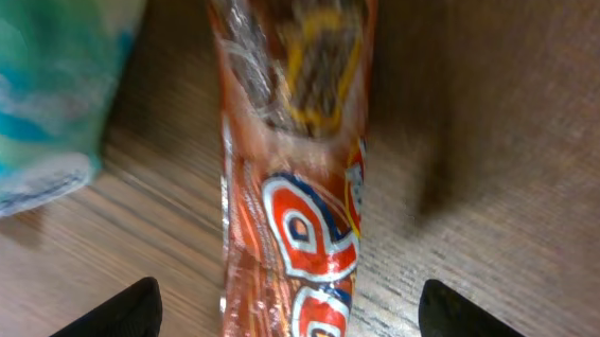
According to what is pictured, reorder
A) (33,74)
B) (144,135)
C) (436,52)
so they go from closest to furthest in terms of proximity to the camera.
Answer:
(33,74) < (436,52) < (144,135)

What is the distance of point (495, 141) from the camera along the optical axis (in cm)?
10.0

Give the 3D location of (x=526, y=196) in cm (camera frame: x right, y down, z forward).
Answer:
(6.7, 0.8, 10.3)

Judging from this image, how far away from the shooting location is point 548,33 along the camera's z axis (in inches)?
3.60

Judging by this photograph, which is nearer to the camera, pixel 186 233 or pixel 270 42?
pixel 270 42

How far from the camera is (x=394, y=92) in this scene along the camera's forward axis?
0.102 m

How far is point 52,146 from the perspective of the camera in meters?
0.090

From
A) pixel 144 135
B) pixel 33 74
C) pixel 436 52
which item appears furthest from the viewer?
pixel 144 135

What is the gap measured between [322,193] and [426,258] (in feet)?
0.164

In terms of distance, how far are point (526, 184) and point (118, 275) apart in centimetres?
15.1

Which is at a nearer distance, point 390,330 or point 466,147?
point 466,147

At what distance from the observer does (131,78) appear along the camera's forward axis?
115mm

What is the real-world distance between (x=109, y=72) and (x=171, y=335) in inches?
4.24

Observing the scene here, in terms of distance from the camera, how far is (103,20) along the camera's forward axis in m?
0.089

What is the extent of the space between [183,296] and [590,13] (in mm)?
157

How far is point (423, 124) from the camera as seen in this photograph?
0.103m

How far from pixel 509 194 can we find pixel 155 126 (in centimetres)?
11.6

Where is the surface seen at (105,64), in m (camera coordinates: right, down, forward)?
(-0.055, -0.030, 0.096)

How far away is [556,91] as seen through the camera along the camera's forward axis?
0.095m

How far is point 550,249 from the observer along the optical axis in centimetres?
10.6

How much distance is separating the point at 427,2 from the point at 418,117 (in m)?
0.031

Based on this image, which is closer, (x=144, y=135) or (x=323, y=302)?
(x=323, y=302)

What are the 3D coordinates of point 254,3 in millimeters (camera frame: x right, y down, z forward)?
(-10, -36, 76)
